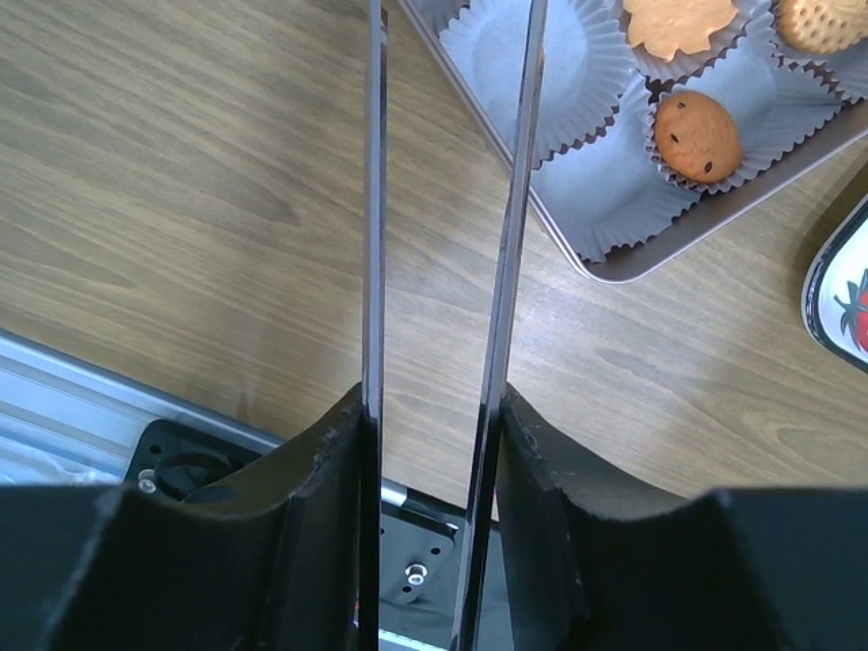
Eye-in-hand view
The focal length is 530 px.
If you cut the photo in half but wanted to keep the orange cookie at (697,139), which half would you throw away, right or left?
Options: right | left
left
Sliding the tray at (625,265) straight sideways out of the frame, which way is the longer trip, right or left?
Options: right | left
left
